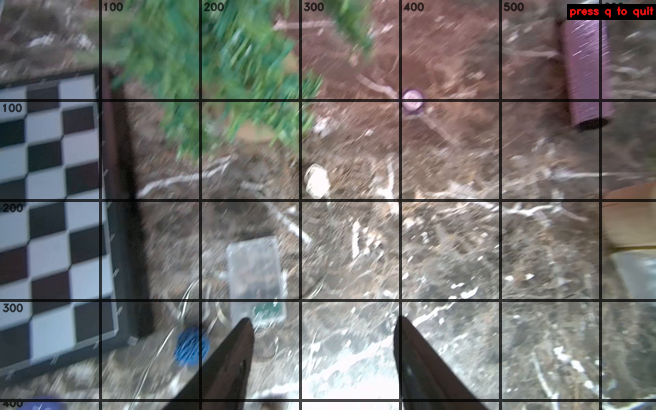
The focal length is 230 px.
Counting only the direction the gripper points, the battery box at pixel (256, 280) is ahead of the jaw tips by 111 millimetres.
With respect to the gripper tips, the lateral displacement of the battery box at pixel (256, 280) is 67 millimetres to the left.
